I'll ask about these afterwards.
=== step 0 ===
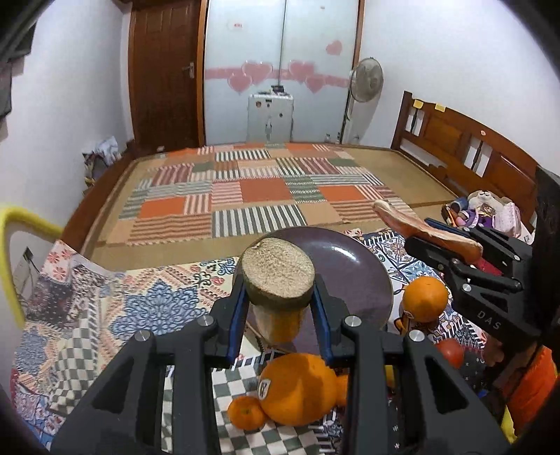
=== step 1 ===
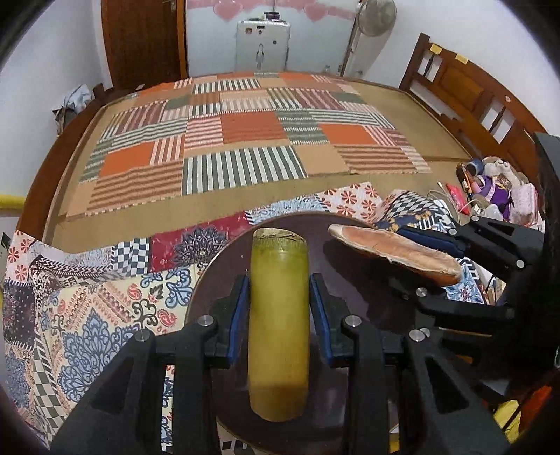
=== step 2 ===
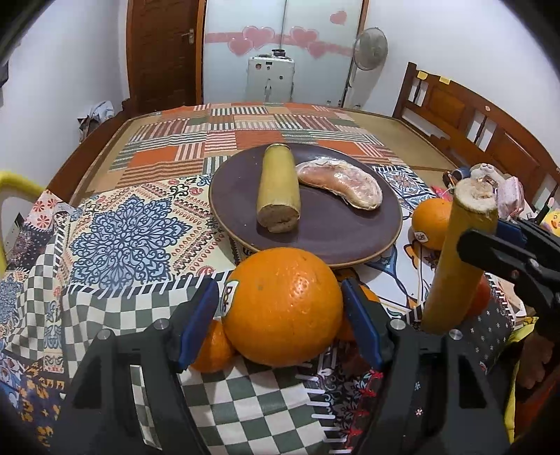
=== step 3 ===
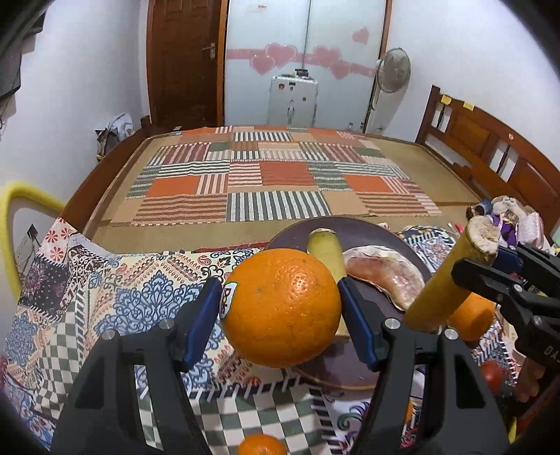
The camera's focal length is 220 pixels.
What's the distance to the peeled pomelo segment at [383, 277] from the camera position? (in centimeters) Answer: 19.7 centimetres.
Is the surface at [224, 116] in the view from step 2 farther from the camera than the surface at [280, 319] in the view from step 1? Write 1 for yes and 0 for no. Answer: 1
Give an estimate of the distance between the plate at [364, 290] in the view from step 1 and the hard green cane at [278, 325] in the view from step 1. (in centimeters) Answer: 9.5 centimetres.
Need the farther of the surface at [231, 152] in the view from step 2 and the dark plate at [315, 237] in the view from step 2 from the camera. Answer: The surface at [231, 152] in the view from step 2.
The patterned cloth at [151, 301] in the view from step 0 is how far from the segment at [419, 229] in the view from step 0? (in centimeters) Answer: 30.4 centimetres.
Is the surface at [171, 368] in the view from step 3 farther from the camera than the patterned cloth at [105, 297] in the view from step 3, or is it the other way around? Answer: The patterned cloth at [105, 297] in the view from step 3.
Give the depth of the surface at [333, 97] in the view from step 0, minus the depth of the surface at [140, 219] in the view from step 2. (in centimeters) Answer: 169.4 centimetres.
